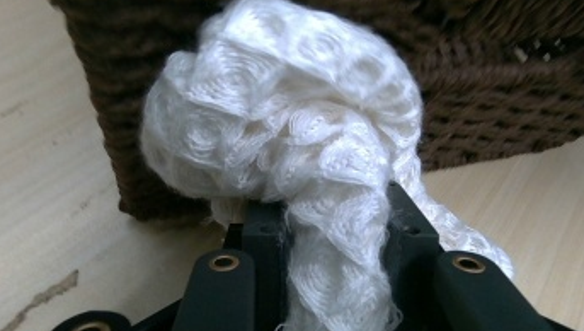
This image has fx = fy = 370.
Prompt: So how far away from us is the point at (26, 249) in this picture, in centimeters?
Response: 13.9 centimeters

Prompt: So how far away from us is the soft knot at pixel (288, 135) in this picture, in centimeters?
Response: 7.4 centimeters

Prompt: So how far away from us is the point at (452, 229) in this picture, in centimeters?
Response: 9.8 centimeters

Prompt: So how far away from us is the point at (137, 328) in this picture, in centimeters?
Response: 6.2 centimeters

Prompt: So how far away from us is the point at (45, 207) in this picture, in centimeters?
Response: 14.9 centimeters

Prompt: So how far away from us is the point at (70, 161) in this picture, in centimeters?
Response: 16.0 centimeters

